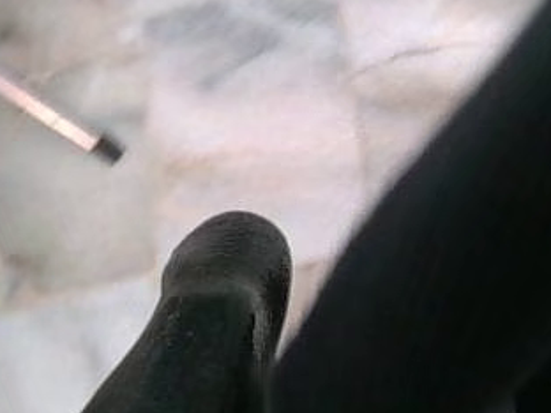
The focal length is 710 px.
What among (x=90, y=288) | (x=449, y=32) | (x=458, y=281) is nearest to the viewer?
(x=458, y=281)

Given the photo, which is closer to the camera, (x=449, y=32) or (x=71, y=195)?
(x=449, y=32)

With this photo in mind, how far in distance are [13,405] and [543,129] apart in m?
0.884

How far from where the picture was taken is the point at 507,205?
8.4 centimetres

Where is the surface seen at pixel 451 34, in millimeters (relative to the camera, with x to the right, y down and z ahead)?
(187, -182, 744)

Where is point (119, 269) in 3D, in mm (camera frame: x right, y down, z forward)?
(-180, 74, 844)

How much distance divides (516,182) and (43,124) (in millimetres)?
913

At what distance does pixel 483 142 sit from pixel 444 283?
0.74 inches

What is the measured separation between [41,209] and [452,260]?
876mm

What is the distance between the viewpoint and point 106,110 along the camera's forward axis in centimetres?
90.3

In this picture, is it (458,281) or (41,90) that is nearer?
(458,281)

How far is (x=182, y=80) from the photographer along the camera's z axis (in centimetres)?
86.7

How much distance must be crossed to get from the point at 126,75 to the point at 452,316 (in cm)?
85.6

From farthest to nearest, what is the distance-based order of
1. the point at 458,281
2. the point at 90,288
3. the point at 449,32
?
the point at 90,288, the point at 449,32, the point at 458,281

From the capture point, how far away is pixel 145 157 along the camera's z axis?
864 millimetres

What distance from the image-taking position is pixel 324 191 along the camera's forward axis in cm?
76.2

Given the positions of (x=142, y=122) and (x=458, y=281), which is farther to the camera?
(x=142, y=122)

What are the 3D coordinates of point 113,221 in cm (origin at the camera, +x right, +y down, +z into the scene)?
(-18.9, 1.9, 86.2)

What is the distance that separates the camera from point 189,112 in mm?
854

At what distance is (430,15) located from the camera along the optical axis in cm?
75.9

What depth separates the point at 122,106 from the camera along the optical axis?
895 millimetres

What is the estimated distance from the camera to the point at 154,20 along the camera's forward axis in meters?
0.903

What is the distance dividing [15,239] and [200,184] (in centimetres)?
26.2
